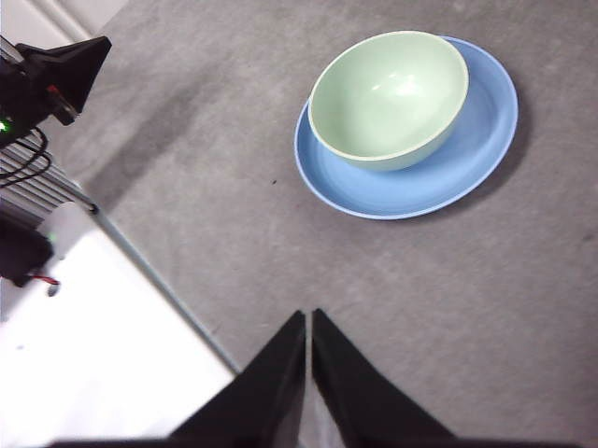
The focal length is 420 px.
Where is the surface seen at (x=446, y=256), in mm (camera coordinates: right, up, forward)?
(114, -27, 344)

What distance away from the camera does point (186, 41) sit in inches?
23.52

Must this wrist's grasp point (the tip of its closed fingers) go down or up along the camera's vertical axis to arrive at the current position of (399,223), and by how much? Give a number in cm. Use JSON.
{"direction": "up", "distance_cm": 2.9}

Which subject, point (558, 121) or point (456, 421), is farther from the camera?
point (558, 121)

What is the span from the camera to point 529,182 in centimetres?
34.4

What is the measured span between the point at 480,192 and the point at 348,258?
125 mm

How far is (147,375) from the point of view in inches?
15.49

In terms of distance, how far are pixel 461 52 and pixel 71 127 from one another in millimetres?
527

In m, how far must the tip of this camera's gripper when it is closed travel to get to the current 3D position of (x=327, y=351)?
0.029

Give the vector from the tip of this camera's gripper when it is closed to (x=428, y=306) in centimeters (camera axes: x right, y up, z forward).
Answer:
(9.5, -3.7, 20.9)

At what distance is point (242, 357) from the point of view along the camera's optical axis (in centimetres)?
37.0

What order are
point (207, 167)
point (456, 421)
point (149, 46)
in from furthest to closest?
point (149, 46), point (207, 167), point (456, 421)

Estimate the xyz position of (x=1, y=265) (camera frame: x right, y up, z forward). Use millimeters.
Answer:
(-337, -48, 467)

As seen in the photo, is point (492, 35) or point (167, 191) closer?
point (492, 35)

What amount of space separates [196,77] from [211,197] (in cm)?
19.3

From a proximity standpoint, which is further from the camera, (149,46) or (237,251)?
(149,46)

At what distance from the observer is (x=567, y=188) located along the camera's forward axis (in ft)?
1.089

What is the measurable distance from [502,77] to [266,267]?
271mm

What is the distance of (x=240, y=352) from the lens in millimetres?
373

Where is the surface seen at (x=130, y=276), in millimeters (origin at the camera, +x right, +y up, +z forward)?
(-188, -58, 451)

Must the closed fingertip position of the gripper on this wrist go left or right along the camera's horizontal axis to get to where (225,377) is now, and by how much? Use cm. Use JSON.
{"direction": "left", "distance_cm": 7.1}

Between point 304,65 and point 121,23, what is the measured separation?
374 millimetres

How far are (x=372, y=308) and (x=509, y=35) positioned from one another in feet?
0.985

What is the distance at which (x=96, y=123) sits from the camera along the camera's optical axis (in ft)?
1.937

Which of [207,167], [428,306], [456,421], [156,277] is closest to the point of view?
[456,421]

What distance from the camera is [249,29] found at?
55.8 cm

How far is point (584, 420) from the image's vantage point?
269 mm
